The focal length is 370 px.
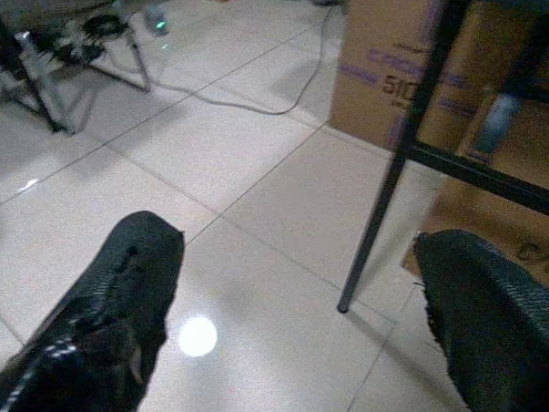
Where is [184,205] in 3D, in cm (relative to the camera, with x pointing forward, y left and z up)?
(111.0, 27.2, 0.1)

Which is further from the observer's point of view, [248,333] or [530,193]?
[248,333]

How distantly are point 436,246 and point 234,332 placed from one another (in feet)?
2.720

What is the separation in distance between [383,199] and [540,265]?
34.9 cm

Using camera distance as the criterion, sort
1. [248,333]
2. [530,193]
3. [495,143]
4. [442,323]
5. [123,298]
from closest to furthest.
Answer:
[123,298], [442,323], [530,193], [495,143], [248,333]

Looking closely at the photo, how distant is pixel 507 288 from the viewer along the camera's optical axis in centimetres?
6.8

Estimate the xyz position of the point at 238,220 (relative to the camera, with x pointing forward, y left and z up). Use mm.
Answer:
(1076, 104, -41)

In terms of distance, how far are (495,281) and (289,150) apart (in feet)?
4.025

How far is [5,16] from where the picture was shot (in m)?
1.058

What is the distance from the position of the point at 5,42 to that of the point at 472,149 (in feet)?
4.372

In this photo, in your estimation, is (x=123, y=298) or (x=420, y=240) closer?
(x=123, y=298)

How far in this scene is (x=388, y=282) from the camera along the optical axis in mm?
946

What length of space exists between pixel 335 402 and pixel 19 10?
1.339 m

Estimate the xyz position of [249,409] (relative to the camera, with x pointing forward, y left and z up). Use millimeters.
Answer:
(756, 53, -417)

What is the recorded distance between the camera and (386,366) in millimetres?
819

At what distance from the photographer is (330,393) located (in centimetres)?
78.4

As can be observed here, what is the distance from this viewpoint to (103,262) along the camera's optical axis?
0.070 meters

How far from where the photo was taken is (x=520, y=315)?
0.064 meters

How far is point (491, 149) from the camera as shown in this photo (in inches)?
26.32

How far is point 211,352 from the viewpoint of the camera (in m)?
0.828

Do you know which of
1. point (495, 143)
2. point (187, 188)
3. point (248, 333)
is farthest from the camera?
point (187, 188)

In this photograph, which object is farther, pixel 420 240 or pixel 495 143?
pixel 495 143
